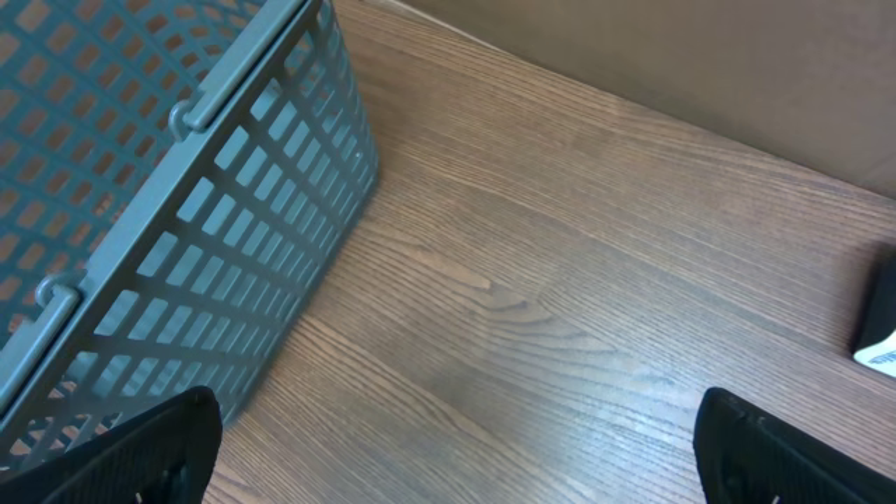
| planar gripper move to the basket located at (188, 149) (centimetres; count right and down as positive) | -13, -2 |
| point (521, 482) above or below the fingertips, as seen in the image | below |
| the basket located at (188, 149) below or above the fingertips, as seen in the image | above |
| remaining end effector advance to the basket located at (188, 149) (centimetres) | 15 |
